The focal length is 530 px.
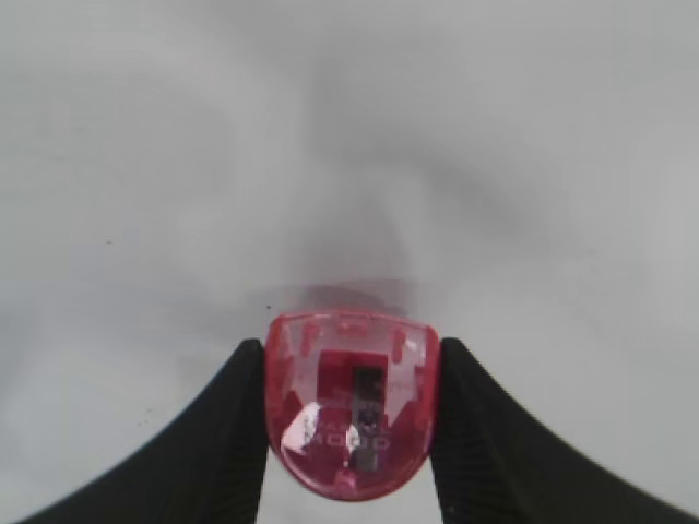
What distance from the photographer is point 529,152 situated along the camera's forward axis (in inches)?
4.78

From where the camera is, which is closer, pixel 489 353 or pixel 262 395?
pixel 262 395

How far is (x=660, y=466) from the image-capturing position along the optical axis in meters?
0.17

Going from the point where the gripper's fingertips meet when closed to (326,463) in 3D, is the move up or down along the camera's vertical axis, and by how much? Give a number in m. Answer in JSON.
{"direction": "down", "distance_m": 0.019}

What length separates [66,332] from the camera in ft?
0.42

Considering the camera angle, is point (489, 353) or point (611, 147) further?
point (489, 353)

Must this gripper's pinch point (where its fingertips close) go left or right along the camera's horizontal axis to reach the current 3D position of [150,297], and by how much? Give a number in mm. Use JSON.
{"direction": "left", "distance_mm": 46}

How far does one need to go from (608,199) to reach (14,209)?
13.3 centimetres

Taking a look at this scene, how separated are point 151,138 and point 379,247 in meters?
0.06

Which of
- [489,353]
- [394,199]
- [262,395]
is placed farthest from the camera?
[489,353]

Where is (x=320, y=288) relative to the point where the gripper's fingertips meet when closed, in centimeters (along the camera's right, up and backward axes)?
(-0.6, 1.4, -0.9)

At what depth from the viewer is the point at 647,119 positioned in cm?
12.1

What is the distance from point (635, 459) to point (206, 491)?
0.488 feet

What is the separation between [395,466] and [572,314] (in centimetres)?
6.5

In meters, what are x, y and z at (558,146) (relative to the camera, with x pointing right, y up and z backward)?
(0.047, 0.021, -0.122)

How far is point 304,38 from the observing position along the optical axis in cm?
10.6

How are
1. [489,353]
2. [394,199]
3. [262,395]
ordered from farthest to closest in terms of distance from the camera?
1. [489,353]
2. [394,199]
3. [262,395]

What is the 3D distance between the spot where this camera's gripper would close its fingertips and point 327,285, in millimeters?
18

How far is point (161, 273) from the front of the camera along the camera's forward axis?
12.4cm

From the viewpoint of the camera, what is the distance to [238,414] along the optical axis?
86 mm

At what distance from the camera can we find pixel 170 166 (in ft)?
0.37

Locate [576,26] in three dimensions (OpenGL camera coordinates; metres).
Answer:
(0.046, 0.044, -0.111)

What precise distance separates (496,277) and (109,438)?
0.11 metres

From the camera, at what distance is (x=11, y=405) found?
0.14 metres

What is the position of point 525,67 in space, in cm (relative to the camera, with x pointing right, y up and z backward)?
(3.7, 3.7, -11.3)

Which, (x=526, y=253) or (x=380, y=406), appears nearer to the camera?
(x=380, y=406)
